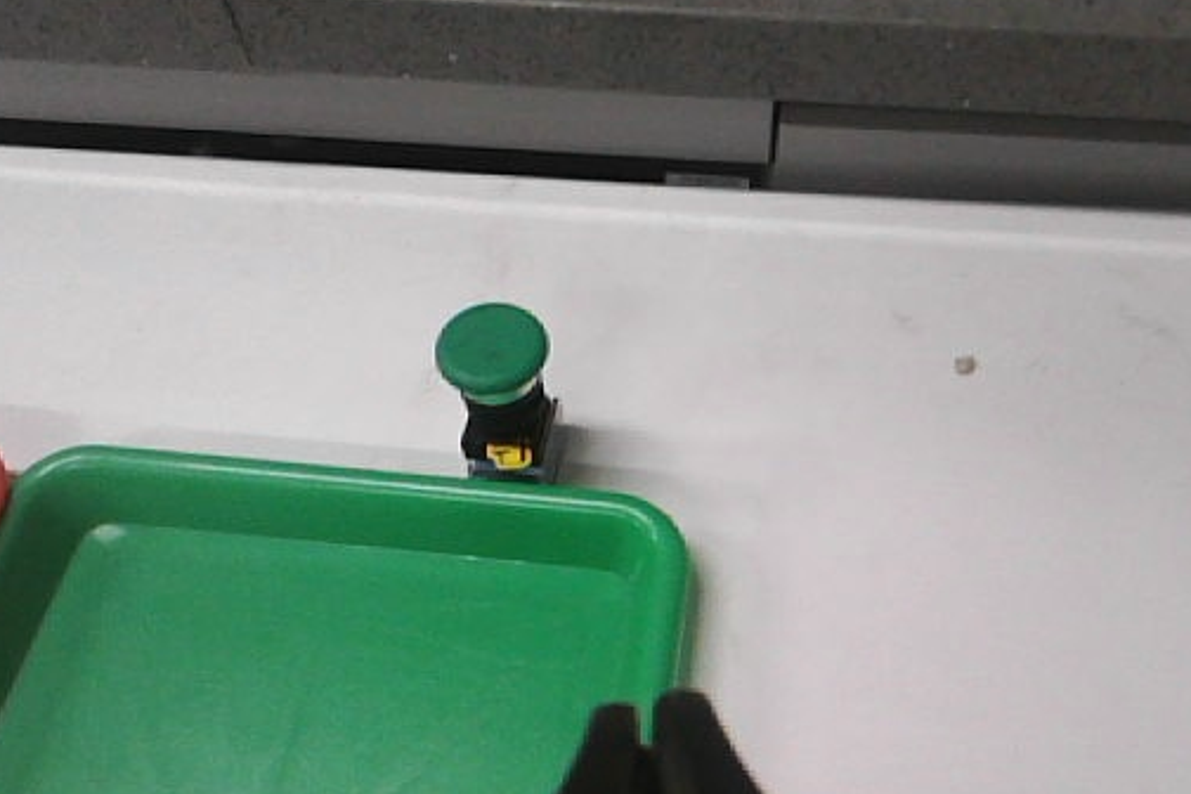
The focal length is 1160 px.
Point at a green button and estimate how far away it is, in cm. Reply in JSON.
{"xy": [492, 346], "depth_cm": 38.7}
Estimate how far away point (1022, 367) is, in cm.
46.9
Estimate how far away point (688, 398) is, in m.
0.47
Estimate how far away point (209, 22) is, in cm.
48.1
